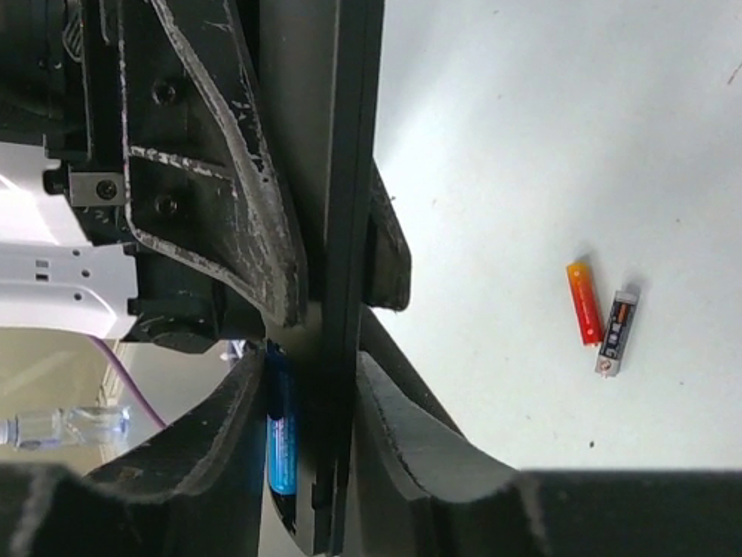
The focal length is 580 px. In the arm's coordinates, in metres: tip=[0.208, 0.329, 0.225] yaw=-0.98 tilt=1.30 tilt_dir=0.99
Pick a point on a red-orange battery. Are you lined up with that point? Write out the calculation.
Red-orange battery: pixel (579, 274)
Going straight down, the gripper lands at: (678, 379)
Gap right in the picture ≈ -0.036 m
Gap up in the picture ≈ 0.056 m
Picture right, in the arm's axes = (cos(yaw), sin(yaw)) = (cos(-0.98), sin(-0.98)) = (0.557, -0.830)
Picture up, in the arm's axes = (-sin(yaw), cos(yaw)) = (0.830, 0.557)
Move = gap right × picture right + gap up × picture up = -0.036 × (0.557, -0.830) + 0.056 × (0.830, 0.557) = (0.026, 0.061) m
New position = tip + move = (0.208, 0.329) + (0.026, 0.061) = (0.234, 0.390) m
Distance to move = √(0.026² + 0.061²) = 0.066 m
Lined up (within 0.02 m)? 0.066 ≥ 0.02, so no
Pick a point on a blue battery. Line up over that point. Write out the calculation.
Blue battery: pixel (282, 409)
Going straight down, the gripper lands at: (678, 379)
Gap right in the picture ≈ 0.008 m (measured parallel to the ground, though from here the point appears left of the landing spot)
Gap up in the picture ≈ -0.013 m
Picture right, in the arm's axes = (cos(yaw), sin(yaw)) = (cos(-0.98), sin(-0.98)) = (0.557, -0.830)
Picture up, in the arm's axes = (-sin(yaw), cos(yaw)) = (0.830, 0.557)
Move = gap right × picture right + gap up × picture up = 0.008 × (0.557, -0.830) + (-0.013) × (0.830, 0.557) = (-0.006, -0.014) m
New position = tip + move = (0.208, 0.329) + (-0.006, -0.014) = (0.202, 0.315) m
Distance to move = √((-0.006)² + (-0.014)²) = 0.015 m
Lined up already (within 0.02 m)? 0.015 < 0.02, so yes
